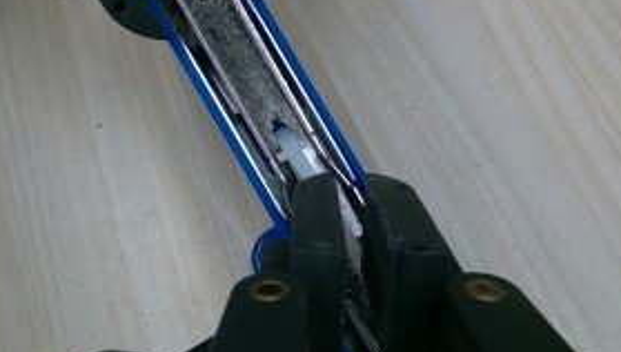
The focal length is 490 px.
Q1. What's farther from the viewpoint: pixel <288, 308> or pixel <613, 3>?
A1. pixel <613, 3>

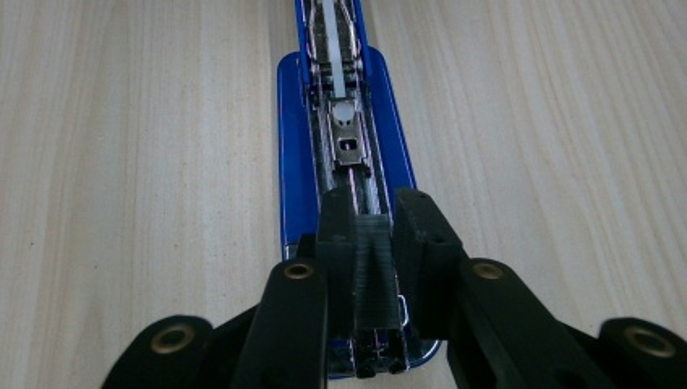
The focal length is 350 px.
Q2. What's farther from the viewpoint: pixel <538, 305> or pixel <41, 158>?
A2. pixel <41, 158>

